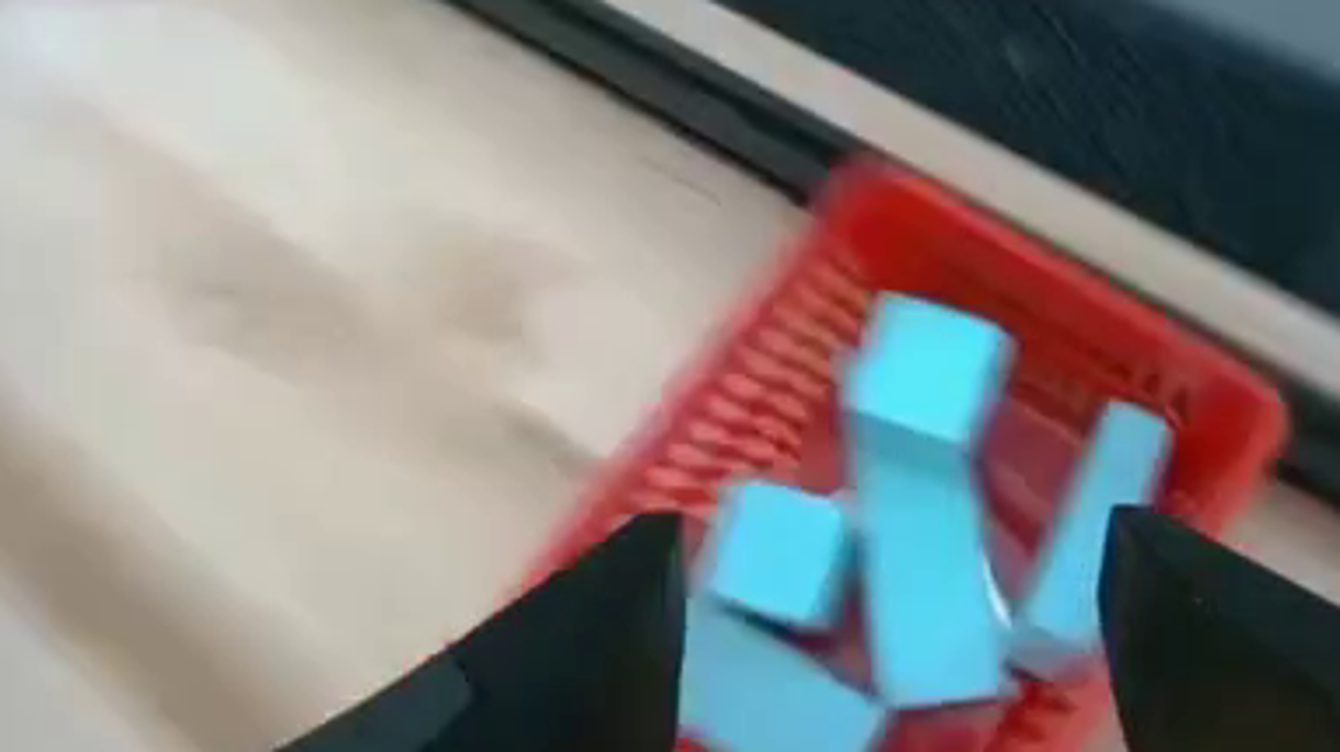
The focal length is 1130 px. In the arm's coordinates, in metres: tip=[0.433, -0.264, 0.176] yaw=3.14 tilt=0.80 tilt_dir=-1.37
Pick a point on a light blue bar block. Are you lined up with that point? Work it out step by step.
Light blue bar block: at (778, 715)
Spot straight below the gripper: (985, 743)
Error right in the picture ≈ -0.045 m
Error up in the picture ≈ 0.006 m
Picture right, in the arm's axes = (cos(yaw), sin(yaw)) = (cos(3.14), sin(3.14)) = (-1.000, 0.002)
Picture up, in the arm's axes = (-sin(yaw), cos(yaw)) = (-0.002, -1.000)
Move = error right · picture right + error up · picture up = -0.045 · (-1.000, 0.002) + 0.006 · (-0.002, -1.000) = (0.045, -0.006) m
Goal = tip + move = (0.433, -0.264) + (0.045, -0.006) = (0.478, -0.270) m
Distance to move = √(0.045² + (-0.006)²) = 0.045 m
Lined up (within 0.02 m)? 0.045 ≥ 0.02, so no
